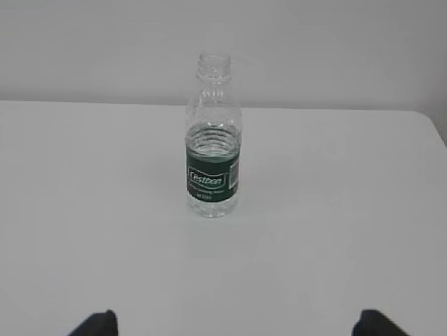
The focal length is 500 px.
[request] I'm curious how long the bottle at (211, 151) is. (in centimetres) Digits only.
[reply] 17.4
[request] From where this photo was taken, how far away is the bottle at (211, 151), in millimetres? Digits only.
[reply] 500
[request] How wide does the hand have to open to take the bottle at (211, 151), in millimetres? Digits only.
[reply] 56
